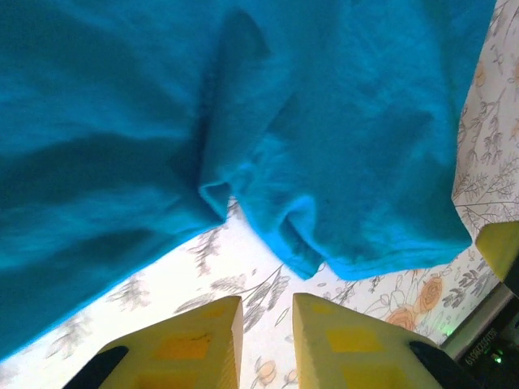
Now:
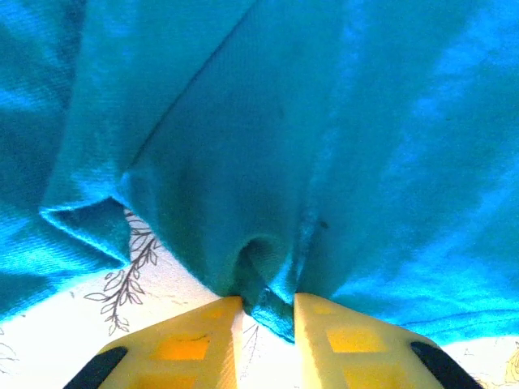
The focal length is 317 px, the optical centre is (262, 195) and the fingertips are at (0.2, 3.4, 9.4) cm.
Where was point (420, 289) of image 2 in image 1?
[371, 237]
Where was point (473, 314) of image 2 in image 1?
[398, 252]
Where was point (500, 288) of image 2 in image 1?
[412, 234]
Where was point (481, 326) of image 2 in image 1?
[402, 260]
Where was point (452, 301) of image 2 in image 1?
[388, 243]
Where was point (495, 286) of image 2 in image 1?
[409, 233]
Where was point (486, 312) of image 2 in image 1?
[405, 250]
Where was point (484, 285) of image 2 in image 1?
[404, 232]
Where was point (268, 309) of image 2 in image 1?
[299, 255]
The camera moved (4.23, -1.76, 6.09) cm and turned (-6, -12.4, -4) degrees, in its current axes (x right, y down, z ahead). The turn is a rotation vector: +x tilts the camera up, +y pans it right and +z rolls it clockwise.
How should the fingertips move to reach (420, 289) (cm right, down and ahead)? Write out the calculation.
Match in image 1: (371, 237)
Lens distortion: small
Without the rotation = (371, 237) rotated by (6, 12.4, 4) degrees = (451, 217)
Parallax in y = 217 - 289 = -72 px
Pixels from centre = 217 - 195 = 22 px
Depth = (focal length * move down - pixels from centre * move ahead) / parallax = (317 * (-1.76) - 22 * 6.09) / (-72) = (-557.92 - 133.98) / (-72) = -691.9 / (-72) = 9.6 cm
Right of the camera = (x - centre x) * depth / focal length = (420 - 262) * 9.6 / 317 = 4.8 cm
Down from the camera = (y - centre y) * depth / focal length = (289 - 195) * 9.6 / 317 = 2.8 cm
From the fingertips = (right, down, depth) - fingertips = (4.8, 2.8, 9.6) - (0.2, 3.4, 9.4) = (4.6, -0.6, 0.2) cm
Is that point where the fingertips would close? maybe
